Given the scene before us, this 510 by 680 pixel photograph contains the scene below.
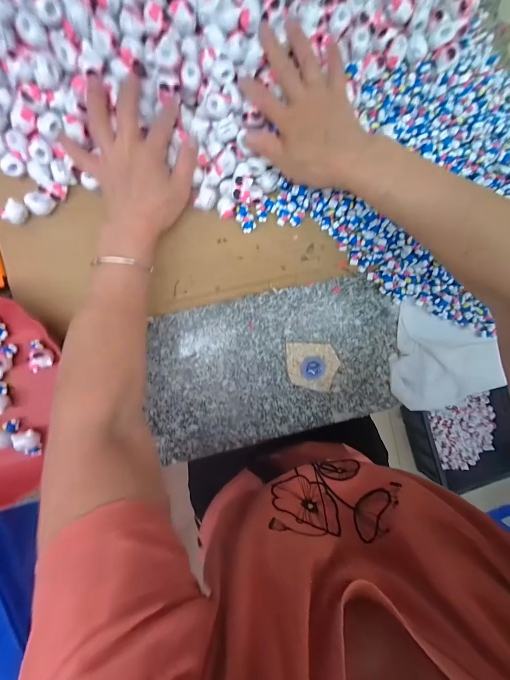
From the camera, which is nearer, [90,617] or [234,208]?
[90,617]

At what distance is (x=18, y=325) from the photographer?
0.333 metres

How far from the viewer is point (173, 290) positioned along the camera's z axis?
0.338 m

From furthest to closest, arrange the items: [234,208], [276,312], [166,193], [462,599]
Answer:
[276,312] → [234,208] → [166,193] → [462,599]

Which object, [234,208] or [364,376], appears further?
[364,376]

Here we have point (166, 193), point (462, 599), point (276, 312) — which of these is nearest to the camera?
point (462, 599)

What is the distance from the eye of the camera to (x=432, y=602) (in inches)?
6.68

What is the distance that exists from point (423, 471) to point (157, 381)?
1.189 meters

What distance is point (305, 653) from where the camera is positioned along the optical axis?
0.150 metres

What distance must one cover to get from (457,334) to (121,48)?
20.13 inches

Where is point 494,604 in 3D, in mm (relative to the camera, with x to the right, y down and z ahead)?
(138, 153, 157)

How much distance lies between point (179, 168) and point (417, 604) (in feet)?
1.357

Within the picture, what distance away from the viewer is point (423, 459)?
1.060 meters

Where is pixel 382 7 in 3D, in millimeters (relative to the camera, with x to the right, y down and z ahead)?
(140, -366, 299)

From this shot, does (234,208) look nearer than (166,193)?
No

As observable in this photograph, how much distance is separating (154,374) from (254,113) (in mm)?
324

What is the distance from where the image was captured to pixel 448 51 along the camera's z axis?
0.296m

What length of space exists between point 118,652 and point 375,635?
144 millimetres

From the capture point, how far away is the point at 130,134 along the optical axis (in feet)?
0.905

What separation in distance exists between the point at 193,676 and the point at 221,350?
0.269m

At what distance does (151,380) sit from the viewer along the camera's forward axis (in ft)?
1.149

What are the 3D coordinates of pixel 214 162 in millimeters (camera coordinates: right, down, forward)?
(-47, -205, 314)

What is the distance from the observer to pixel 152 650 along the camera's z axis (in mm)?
134
